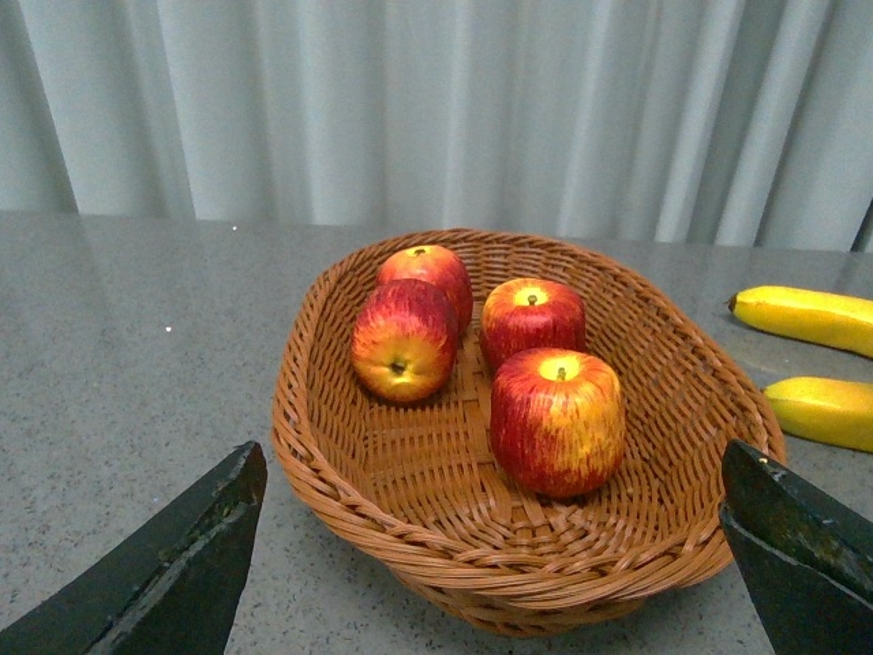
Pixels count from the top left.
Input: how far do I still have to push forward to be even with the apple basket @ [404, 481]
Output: Along the gripper's pointing direction, the apple basket lies ahead of the fingertips by 132 millimeters.
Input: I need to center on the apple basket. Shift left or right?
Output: With respect to the fingers, the apple basket is located on the left.
